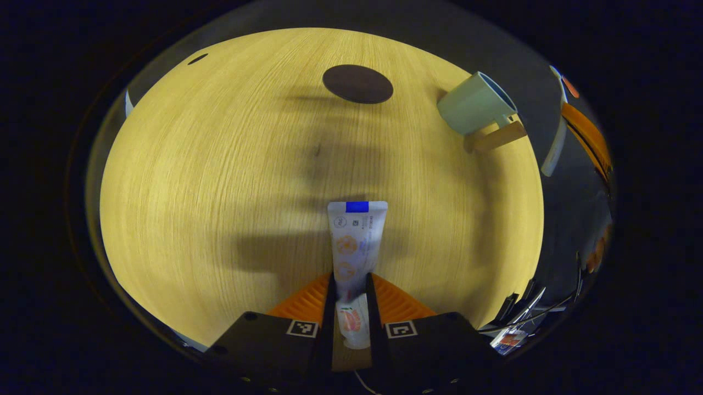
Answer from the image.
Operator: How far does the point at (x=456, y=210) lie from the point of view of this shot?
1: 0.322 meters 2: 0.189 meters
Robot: 2
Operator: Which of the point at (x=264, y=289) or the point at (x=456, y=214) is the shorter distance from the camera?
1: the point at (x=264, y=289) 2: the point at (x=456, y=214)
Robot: 1
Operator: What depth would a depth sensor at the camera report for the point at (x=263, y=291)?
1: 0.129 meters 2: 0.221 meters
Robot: 1
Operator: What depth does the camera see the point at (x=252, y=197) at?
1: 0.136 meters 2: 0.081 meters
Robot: 1
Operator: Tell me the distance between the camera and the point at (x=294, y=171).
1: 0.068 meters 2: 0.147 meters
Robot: 2
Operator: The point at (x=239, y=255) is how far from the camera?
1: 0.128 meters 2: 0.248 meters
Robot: 1
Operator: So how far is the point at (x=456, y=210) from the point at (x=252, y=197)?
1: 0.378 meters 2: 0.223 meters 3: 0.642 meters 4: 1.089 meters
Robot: 2
